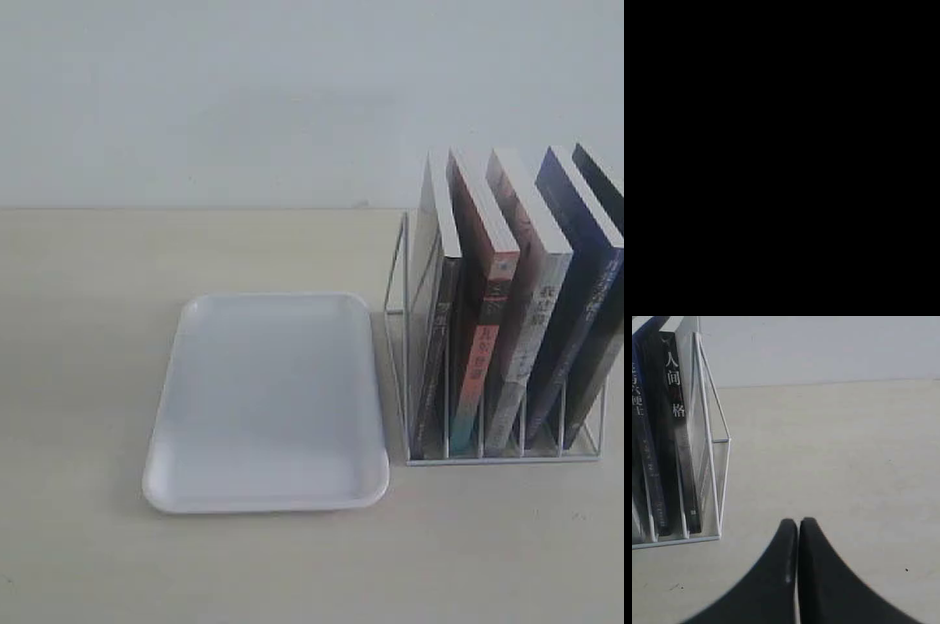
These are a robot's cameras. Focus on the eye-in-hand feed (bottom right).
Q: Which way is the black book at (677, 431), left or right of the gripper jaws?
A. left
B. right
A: A. left
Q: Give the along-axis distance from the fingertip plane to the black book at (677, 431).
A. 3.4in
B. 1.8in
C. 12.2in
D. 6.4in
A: D. 6.4in
